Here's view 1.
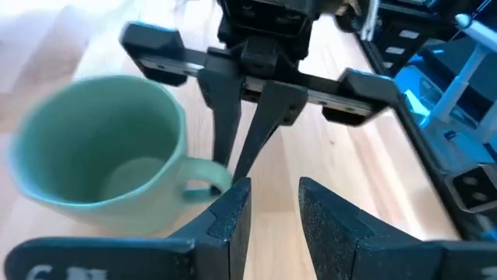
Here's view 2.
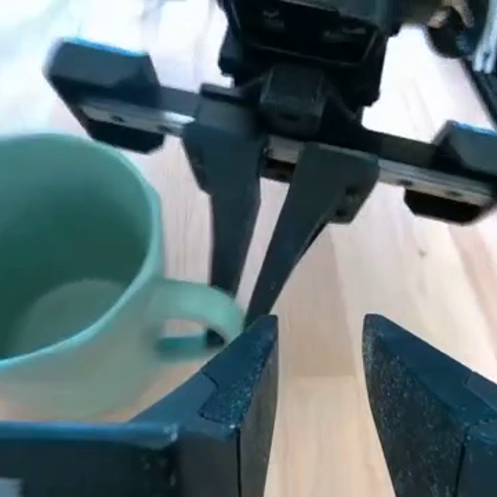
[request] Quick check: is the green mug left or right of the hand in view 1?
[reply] Left
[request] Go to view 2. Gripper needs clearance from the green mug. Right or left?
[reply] Right
